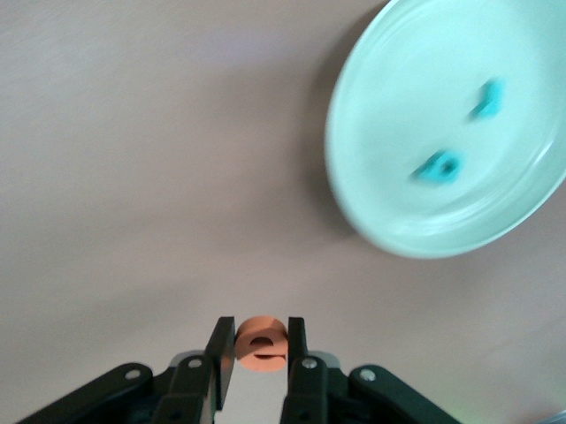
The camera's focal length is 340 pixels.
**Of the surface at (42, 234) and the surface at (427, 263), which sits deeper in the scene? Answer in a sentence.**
I think the surface at (427, 263).

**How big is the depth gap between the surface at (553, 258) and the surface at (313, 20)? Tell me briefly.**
113 millimeters behind.

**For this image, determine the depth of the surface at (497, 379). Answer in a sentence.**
That's 387 millimeters.

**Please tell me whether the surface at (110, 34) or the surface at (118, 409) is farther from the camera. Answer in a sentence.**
The surface at (110, 34) is the more distant one.

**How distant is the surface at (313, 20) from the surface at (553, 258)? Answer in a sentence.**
That's roughly 311 millimeters.

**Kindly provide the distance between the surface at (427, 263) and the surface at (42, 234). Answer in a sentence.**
My estimate is 306 millimeters.

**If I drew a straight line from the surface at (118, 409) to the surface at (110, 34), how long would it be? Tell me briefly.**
roughly 198 millimeters

